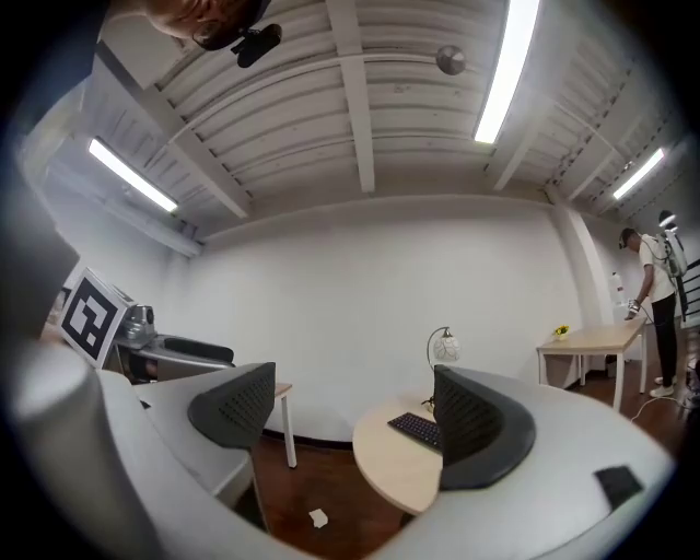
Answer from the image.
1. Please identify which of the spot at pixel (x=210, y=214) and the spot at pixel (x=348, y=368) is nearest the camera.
The spot at pixel (x=348, y=368) is in front.
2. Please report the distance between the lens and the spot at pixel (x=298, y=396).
Close to 136 cm.
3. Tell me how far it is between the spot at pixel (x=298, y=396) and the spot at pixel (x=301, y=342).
roughly 54 cm
